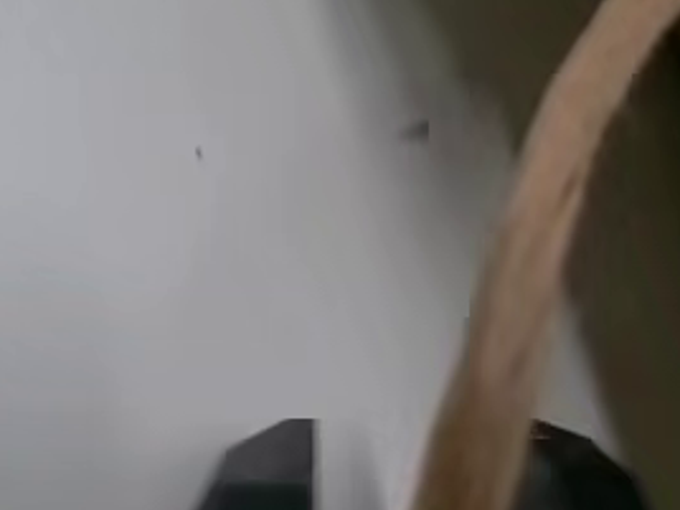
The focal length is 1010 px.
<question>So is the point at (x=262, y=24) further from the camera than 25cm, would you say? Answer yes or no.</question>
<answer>No.</answer>
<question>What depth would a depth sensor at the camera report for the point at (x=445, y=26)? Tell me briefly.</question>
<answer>Depth: 14.4cm.</answer>
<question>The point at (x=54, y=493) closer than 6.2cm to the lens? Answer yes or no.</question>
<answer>No.</answer>
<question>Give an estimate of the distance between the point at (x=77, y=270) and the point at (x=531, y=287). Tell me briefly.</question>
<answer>Straight line: 5.3cm.</answer>
